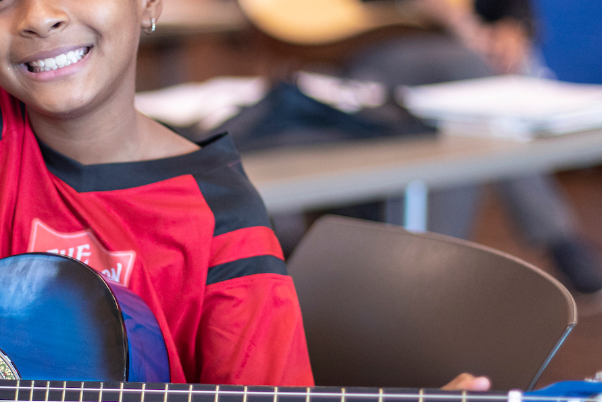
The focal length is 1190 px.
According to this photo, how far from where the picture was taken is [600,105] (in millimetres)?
2321

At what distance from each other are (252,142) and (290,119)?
89 mm

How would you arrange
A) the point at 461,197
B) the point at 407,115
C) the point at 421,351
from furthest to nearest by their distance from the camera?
the point at 461,197
the point at 407,115
the point at 421,351

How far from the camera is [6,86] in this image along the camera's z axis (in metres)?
1.16

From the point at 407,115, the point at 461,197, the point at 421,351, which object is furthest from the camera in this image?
the point at 461,197

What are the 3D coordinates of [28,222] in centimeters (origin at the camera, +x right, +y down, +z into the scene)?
(-28, 2, 119)

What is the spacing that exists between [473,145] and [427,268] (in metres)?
0.91

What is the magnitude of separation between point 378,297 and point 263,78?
9.75 feet

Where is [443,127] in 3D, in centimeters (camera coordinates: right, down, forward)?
(27, -14, 233)

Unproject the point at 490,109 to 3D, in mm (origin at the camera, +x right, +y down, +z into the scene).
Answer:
(358, -173, 2315)

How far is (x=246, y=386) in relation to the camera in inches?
39.7

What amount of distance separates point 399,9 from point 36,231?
2598 millimetres

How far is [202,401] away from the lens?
39.7 inches

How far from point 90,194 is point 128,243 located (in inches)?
2.7

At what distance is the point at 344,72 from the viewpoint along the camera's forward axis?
3.63 meters

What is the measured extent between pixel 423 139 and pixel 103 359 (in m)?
1.25

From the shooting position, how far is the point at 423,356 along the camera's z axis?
124 cm

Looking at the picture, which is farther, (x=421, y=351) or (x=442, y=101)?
(x=442, y=101)

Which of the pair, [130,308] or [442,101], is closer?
[130,308]

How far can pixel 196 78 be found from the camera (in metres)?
4.81

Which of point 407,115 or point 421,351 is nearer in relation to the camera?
point 421,351

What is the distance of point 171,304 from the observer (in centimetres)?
117

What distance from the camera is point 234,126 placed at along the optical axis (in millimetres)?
2025
